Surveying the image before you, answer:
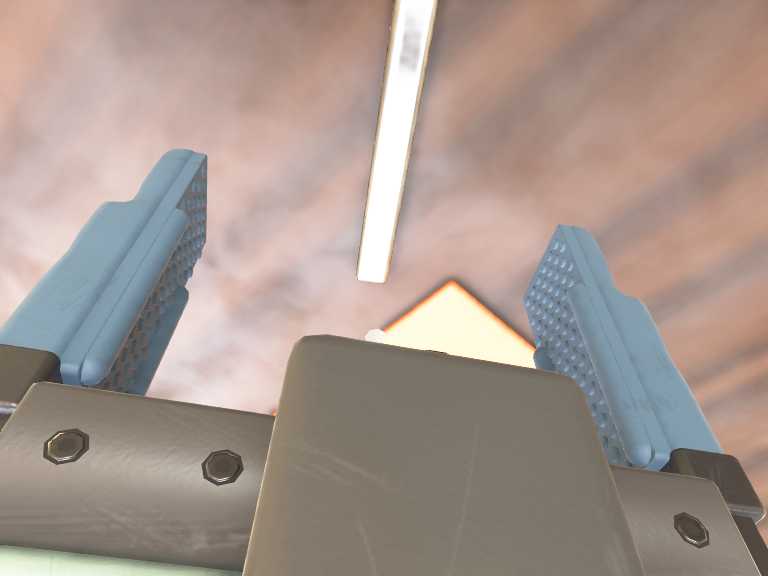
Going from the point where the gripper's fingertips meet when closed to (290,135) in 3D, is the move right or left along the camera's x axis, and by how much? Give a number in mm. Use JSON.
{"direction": "left", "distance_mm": 28}

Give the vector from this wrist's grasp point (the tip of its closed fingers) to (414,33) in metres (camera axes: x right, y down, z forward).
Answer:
(0.010, -0.053, -0.006)

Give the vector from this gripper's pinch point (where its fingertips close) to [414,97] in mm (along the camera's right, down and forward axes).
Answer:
(10, -40, 5)

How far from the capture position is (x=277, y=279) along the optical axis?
8.36 inches

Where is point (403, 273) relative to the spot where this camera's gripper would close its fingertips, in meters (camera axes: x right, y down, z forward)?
(0.009, 0.010, 0.052)

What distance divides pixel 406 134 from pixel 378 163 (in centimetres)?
1.3

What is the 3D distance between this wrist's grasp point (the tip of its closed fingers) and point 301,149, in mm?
44

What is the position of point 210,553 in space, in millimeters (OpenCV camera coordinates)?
(-18, 28, 59)

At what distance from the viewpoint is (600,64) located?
0.161 metres

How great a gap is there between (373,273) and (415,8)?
0.292 feet

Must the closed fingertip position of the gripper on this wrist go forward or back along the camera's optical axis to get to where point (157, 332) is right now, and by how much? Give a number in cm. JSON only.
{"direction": "back", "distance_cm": 3.4}

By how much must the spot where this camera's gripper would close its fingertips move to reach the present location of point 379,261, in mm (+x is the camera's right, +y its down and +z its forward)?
(0, 6, 42)

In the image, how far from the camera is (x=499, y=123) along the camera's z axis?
6.78 inches

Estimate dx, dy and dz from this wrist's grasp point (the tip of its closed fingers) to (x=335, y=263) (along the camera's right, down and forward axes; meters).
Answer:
(-0.017, 0.007, 0.049)

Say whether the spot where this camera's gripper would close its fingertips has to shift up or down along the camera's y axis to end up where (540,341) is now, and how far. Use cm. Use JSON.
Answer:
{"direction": "down", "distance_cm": 3.0}

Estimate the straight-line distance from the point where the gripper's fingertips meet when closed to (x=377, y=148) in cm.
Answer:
3.2

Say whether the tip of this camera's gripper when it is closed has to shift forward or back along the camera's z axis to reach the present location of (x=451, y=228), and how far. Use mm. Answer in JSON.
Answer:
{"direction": "forward", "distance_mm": 39}

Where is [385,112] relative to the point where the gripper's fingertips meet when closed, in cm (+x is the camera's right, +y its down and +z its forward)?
(0.2, -3.6, 0.8)

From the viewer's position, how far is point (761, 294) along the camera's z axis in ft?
0.696
